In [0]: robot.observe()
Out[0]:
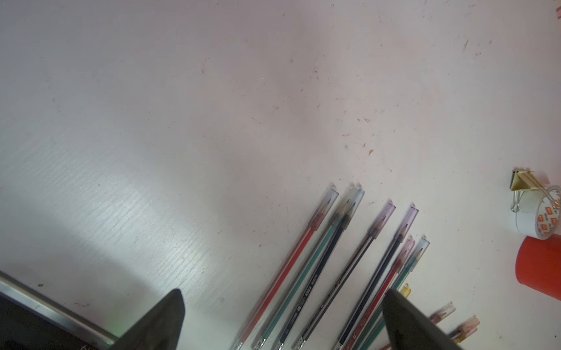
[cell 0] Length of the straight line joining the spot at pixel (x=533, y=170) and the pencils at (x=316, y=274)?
~0.45 m
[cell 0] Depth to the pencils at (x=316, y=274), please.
~0.25 m
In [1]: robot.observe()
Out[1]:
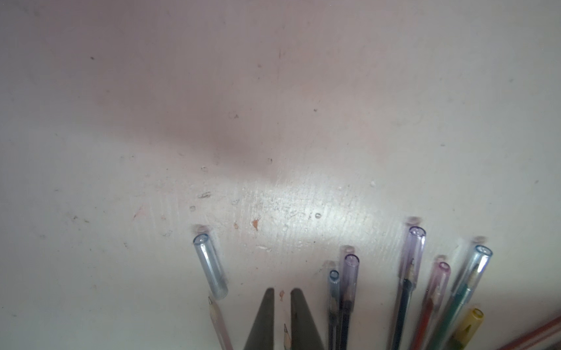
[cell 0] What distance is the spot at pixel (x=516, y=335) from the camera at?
~0.44 m
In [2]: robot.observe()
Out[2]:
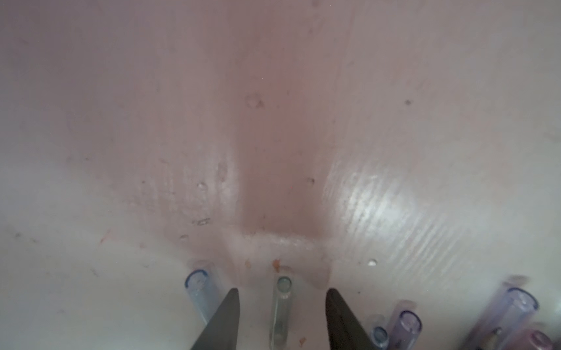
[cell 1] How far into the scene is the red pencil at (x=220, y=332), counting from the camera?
~0.18 m
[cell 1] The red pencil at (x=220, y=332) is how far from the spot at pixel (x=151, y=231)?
~0.10 m
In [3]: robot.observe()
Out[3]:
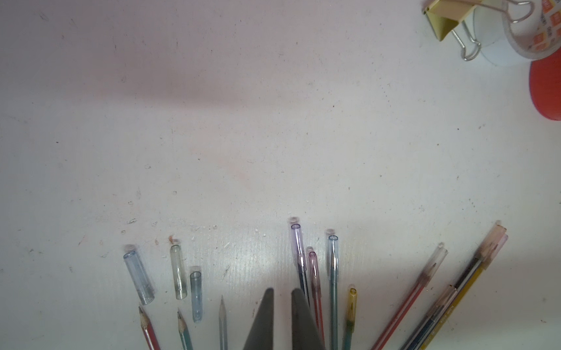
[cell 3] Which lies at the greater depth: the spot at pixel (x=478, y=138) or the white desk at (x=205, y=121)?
The spot at pixel (x=478, y=138)
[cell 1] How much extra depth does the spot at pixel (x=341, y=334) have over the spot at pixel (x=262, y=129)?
~0.07 m
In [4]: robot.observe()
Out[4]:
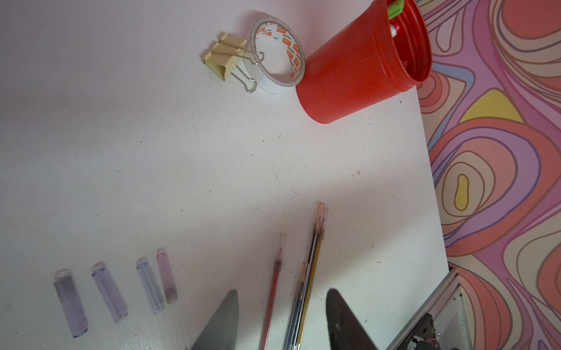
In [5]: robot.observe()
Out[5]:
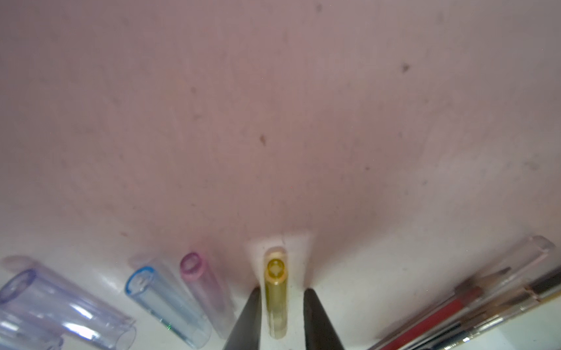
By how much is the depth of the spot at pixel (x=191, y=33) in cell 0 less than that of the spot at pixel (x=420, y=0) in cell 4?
0.43 m
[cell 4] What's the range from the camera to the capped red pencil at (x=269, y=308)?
~0.28 m
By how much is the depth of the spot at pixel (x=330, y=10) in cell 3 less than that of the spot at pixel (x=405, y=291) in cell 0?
0.12 m
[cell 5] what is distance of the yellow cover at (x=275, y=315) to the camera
~0.09 m
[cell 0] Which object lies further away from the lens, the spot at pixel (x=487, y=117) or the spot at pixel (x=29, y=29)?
The spot at pixel (x=487, y=117)
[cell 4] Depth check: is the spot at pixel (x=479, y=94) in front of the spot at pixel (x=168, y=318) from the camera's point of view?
No
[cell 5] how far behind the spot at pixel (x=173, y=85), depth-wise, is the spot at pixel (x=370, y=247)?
~0.04 m
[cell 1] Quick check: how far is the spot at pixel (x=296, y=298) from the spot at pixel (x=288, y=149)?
~0.07 m
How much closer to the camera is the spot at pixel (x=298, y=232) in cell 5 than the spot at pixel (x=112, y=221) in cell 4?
0.13 m
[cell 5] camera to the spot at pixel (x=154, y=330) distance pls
~0.10 m
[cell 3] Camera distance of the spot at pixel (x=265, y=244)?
~0.22 m
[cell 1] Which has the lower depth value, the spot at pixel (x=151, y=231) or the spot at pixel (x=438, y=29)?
The spot at pixel (x=438, y=29)
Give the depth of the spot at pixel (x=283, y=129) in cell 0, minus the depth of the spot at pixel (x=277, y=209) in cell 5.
0.15 m
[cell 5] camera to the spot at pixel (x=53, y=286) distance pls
~0.07 m
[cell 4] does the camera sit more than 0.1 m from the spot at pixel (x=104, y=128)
Yes
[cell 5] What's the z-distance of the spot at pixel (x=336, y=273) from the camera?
~0.10 m
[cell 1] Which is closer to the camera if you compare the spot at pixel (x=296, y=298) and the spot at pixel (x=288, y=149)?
The spot at pixel (x=296, y=298)
